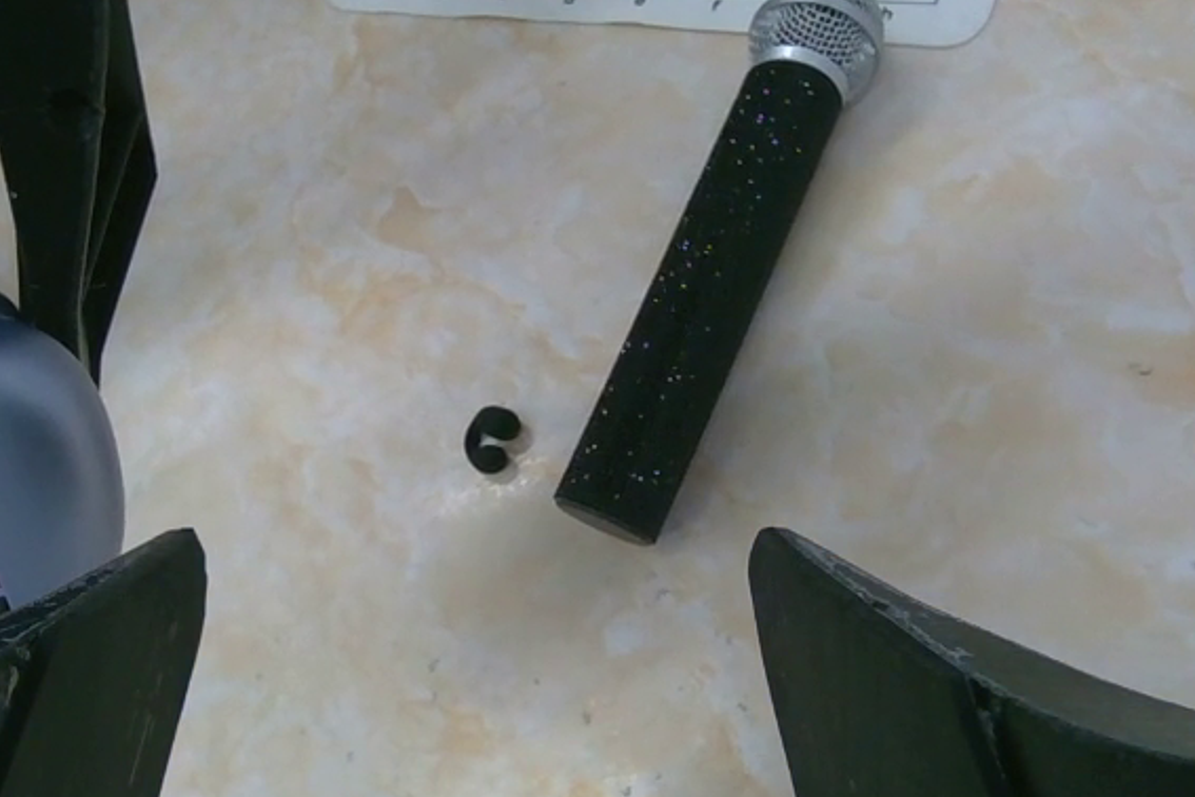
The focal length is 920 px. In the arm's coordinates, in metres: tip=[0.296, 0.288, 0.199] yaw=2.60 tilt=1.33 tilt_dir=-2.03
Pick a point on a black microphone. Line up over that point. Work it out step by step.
Black microphone: at (814, 28)
Going straight down, the gripper lands at: (653, 714)
Offset right in the picture ≈ 0.085 m
Offset up in the picture ≈ 0.231 m
Picture right, in the arm's axes = (cos(yaw), sin(yaw)) = (cos(2.60), sin(2.60)) = (-0.857, 0.516)
Picture up, in the arm's axes = (-sin(yaw), cos(yaw)) = (-0.516, -0.857)
Move = offset right × picture right + offset up × picture up = 0.085 × (-0.857, 0.516) + 0.231 × (-0.516, -0.857) = (-0.192, -0.154) m
Target = tip + move = (0.296, 0.288) + (-0.192, -0.154) = (0.104, 0.134) m
Distance to move = √((-0.192)² + (-0.154)²) = 0.246 m
Lined up before the move (within 0.02 m)? 0.246 ≥ 0.02, so no
